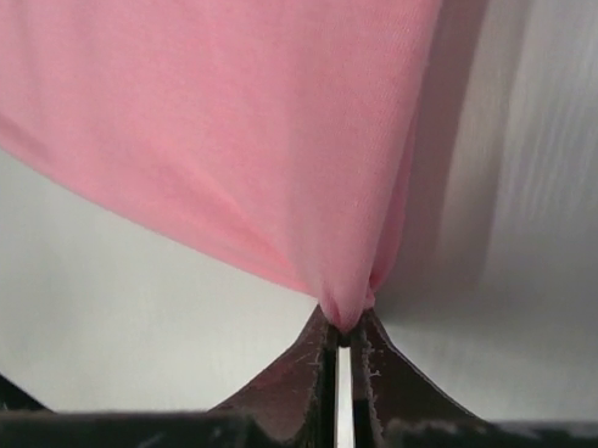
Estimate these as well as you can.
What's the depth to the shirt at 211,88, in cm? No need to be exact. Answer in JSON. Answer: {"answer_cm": 15}
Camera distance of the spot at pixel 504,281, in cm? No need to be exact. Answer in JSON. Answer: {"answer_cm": 12}
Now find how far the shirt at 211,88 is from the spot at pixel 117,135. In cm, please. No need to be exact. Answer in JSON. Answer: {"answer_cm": 5}
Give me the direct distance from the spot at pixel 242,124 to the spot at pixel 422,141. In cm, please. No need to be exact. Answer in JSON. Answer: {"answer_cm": 5}
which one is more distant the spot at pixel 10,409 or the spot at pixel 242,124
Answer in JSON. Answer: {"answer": "spot at pixel 10,409"}
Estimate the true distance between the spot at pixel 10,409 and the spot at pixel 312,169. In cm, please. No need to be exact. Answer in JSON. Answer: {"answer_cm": 31}
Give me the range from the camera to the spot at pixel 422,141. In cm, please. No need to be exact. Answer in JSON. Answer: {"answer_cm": 12}
